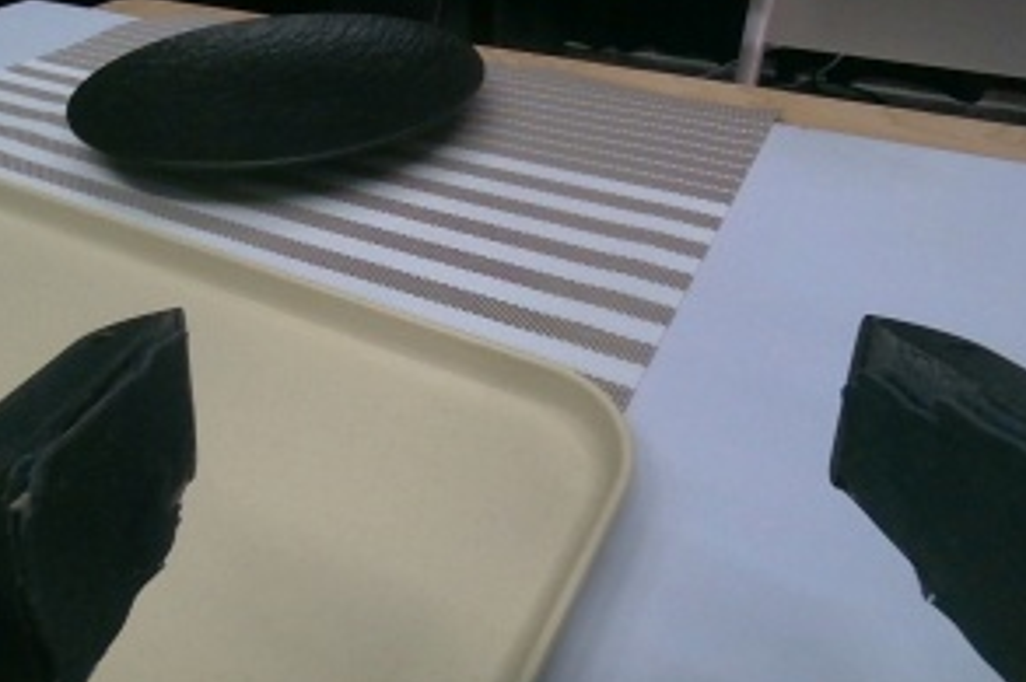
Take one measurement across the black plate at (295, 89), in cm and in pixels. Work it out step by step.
True size ≈ 20.3 cm
Edges: (68, 121), (480, 62)
Size in pixels = sqrt((480 - 68)^2 + (121 - 62)^2) = 416 px
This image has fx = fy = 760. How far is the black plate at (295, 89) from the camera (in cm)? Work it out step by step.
Distance from the camera = focal length * true size / size in pixels = 760 * 20.3 / 416 = 37.1 cm
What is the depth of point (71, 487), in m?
0.064
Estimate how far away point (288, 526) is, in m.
0.192
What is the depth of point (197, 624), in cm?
17.2
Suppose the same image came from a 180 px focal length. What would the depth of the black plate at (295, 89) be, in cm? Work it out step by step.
Distance from the camera = focal length * true size / size in pixels = 180 * 20.3 / 416 = 8.8 cm
